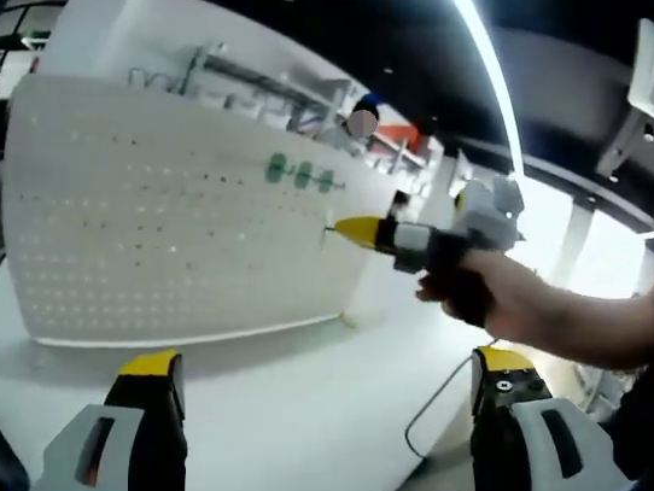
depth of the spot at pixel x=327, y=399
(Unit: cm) About 37.6 cm.
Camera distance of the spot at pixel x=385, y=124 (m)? 3.831 m or so.
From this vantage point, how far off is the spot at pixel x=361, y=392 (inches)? 16.2 in from the camera.
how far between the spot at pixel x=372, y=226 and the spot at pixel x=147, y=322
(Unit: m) Roughly 0.358 m in a straight line.
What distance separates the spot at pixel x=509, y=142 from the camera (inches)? The camera is 136.1 in from the spot at pixel x=509, y=142.
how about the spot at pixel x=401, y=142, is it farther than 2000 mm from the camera yes
